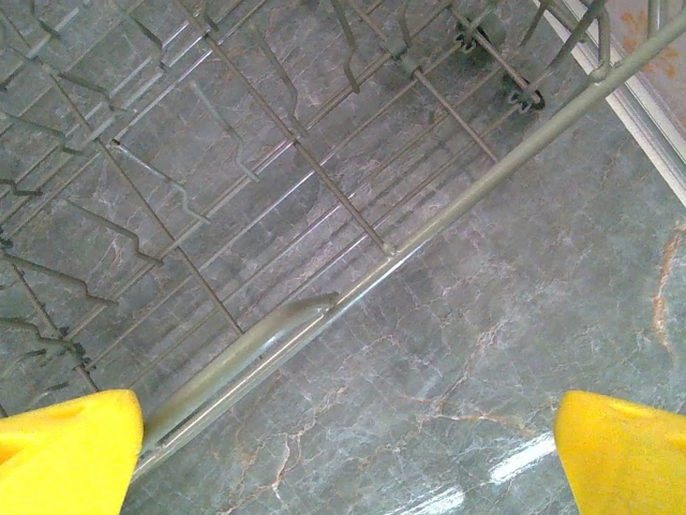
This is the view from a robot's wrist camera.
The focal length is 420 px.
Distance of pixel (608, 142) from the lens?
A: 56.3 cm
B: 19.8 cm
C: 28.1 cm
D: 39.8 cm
C

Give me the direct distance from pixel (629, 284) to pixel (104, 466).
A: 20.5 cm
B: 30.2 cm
B

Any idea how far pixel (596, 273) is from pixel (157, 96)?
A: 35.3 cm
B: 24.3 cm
A

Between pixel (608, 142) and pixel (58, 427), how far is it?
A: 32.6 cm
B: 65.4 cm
A

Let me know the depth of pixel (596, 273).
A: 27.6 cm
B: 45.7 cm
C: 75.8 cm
A

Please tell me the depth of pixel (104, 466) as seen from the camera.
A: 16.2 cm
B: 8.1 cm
B

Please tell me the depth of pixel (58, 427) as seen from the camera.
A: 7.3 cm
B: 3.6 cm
A

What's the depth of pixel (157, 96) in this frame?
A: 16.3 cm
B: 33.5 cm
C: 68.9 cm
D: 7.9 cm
B

